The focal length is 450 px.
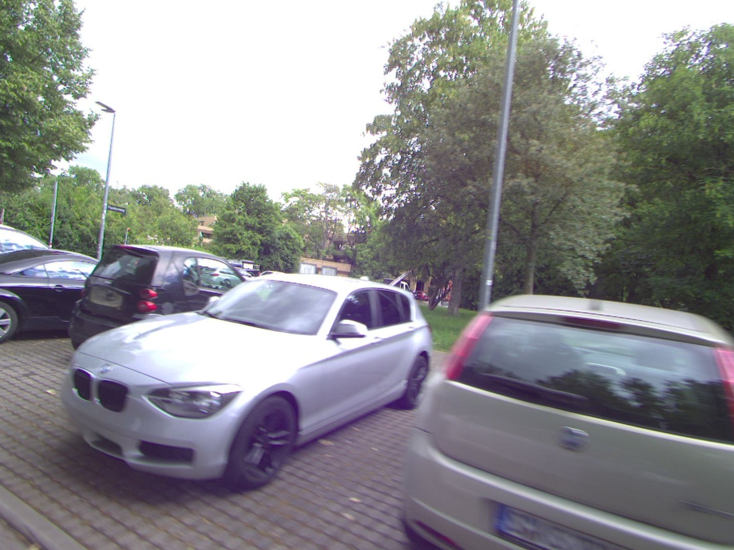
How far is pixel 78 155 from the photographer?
12.5 m

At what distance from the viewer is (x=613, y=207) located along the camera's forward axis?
12.5m

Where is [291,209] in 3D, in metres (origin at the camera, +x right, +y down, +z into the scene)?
(-13.10, -10.82, 77.56)

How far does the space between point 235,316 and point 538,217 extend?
10.8 meters

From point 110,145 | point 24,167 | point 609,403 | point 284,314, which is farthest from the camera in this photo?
point 110,145

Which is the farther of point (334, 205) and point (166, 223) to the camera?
point (334, 205)

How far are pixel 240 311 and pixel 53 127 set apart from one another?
10547 mm

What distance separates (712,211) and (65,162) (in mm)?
19379

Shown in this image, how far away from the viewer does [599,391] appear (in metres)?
3.90

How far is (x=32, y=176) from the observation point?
1429 cm

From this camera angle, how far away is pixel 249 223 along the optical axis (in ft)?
149

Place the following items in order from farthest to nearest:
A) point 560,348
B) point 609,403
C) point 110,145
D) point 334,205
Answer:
point 334,205, point 110,145, point 609,403, point 560,348

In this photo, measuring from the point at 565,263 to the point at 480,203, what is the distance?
3.07 metres

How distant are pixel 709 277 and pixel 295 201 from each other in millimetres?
62370

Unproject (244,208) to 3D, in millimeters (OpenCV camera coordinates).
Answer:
(-12599, -6565, 46039)

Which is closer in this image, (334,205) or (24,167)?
(24,167)

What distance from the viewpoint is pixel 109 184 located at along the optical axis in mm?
16223

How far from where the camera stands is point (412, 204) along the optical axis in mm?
24057

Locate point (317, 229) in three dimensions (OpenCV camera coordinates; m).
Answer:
(-8.27, -7.21, 74.75)

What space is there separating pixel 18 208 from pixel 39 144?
2325cm

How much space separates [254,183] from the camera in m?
47.8

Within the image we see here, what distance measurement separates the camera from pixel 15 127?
12.2m

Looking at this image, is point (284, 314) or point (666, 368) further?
point (284, 314)
